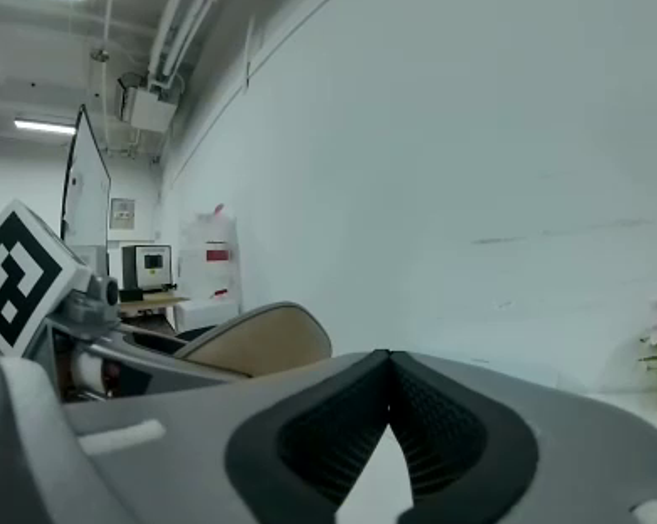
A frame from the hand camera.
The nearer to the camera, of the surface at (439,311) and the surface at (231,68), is the surface at (439,311).
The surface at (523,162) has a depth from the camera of 0.358 meters.
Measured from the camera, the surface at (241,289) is 1.334 meters away.
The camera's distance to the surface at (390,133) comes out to 0.586 meters.
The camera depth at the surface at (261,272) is 1.146 meters.
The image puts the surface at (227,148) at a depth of 1.487 meters.
